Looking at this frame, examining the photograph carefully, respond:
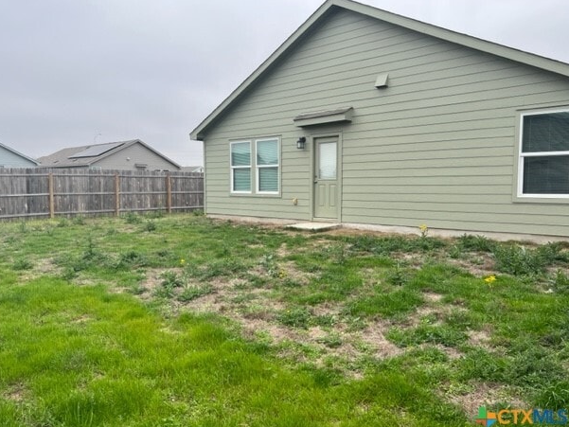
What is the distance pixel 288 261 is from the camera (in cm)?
644

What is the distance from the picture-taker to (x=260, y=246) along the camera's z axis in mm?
7782

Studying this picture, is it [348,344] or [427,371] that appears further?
[348,344]

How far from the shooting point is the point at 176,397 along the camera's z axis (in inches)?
101

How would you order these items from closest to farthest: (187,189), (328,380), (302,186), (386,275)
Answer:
(328,380), (386,275), (302,186), (187,189)

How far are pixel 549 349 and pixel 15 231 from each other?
11.7 metres

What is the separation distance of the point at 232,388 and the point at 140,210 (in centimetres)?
1538

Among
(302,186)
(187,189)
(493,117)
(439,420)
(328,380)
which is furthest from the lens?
(187,189)

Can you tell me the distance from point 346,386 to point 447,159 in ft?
22.2

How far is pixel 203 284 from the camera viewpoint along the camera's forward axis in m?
5.23

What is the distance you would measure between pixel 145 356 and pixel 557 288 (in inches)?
167

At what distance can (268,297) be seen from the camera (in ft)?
15.2

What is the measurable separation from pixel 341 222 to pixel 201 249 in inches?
152

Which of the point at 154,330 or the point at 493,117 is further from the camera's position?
the point at 493,117

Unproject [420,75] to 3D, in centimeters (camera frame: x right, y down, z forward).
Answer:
(278, -282, 866)

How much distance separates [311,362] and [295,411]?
26.7 inches

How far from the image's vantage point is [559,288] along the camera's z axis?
179 inches

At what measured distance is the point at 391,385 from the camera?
261 centimetres

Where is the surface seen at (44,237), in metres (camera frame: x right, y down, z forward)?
(-5.49, 0.54, 9.63)

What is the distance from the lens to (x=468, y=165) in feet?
26.7

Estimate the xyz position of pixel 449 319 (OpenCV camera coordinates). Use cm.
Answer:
(146, 94, 375)

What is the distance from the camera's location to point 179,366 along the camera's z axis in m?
2.95
